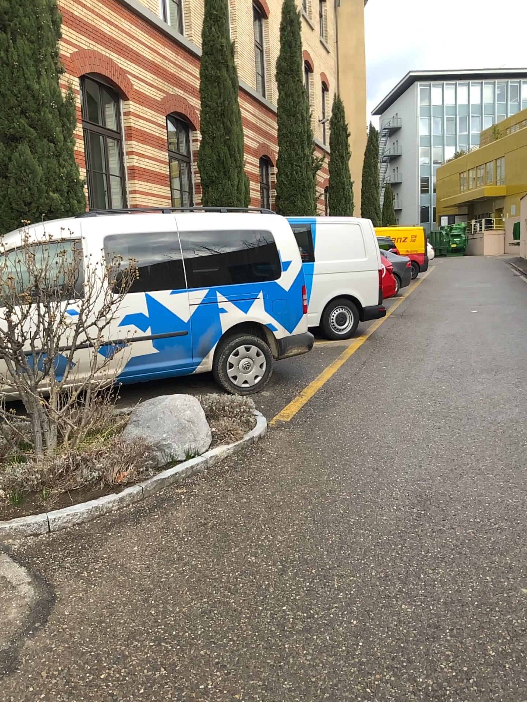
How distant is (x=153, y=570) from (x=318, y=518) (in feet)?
3.17

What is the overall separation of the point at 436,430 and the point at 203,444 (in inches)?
69.5

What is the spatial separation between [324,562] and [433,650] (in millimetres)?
708

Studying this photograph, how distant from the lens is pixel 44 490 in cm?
340

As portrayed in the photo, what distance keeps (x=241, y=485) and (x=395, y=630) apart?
1582 millimetres

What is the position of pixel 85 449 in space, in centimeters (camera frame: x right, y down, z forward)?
(-110, 66, 363)

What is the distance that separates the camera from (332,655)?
7.19 feet

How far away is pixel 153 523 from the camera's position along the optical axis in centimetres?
326

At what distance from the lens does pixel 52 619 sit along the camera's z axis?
2441 millimetres

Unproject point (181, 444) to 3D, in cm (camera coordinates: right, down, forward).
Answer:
(-55, 69, 396)

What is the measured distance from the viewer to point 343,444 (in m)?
4.33

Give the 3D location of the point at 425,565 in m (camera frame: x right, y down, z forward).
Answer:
(0.77, 1.05, 2.77)

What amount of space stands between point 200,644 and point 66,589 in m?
0.76

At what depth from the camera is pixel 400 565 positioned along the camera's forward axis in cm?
278

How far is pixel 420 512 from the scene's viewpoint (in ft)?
10.8

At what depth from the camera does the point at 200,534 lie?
3.13 metres

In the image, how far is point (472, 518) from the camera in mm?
3182
